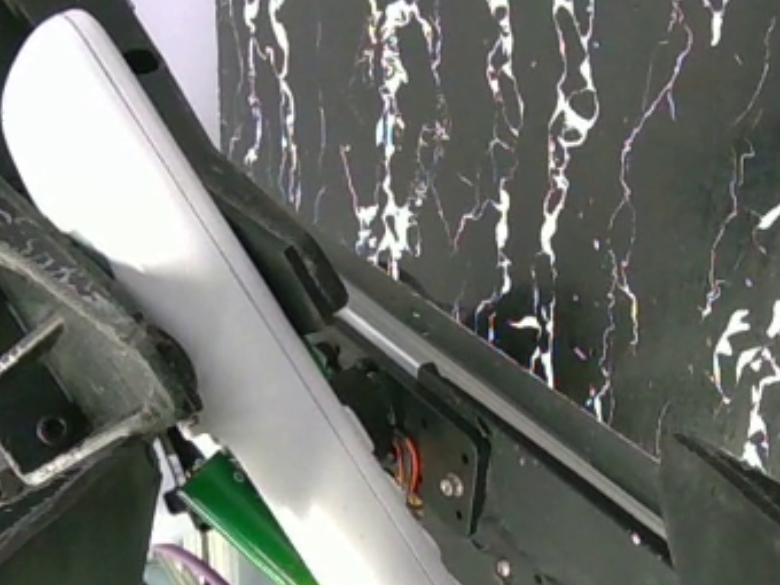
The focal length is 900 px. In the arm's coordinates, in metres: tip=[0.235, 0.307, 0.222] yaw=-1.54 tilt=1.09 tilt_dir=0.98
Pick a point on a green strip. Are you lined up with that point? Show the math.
Green strip: at (258, 535)
Going straight down, the gripper lands at: (411, 457)
Error right in the picture ≈ -0.011 m
Error up in the picture ≈ -0.013 m
Picture right, in the arm's axes = (cos(yaw), sin(yaw)) = (cos(-1.54), sin(-1.54)) = (0.031, -1.000)
Picture up, in the arm's axes = (-sin(yaw), cos(yaw)) = (1.000, 0.031)
Move = error right × picture right + error up × picture up = -0.011 × (0.031, -1.000) + (-0.013) × (1.000, 0.031) = (-0.013, 0.011) m
Target = tip + move = (0.235, 0.307) + (-0.013, 0.011) = (0.222, 0.318) m
Length of the move = √((-0.013)² + 0.011²) = 0.017 m
Lined up (within 0.02 m)? 0.017 < 0.02, so yes
